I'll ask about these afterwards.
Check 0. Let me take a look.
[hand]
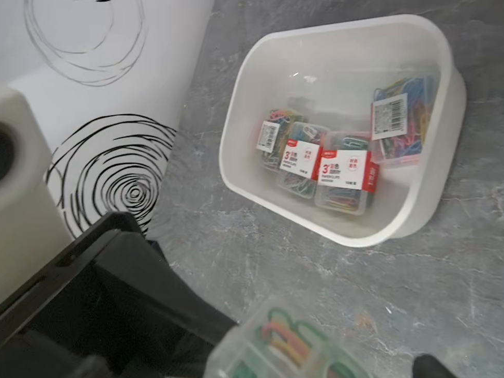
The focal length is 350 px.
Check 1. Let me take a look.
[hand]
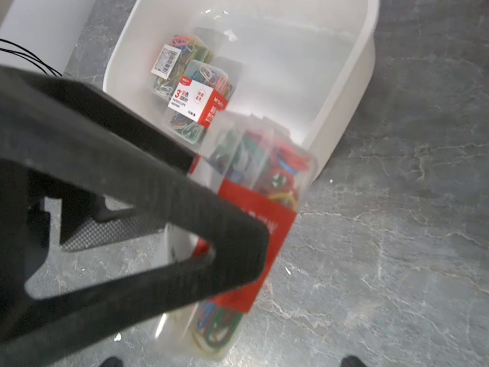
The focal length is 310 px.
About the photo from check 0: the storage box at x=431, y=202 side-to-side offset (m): right by 0.124
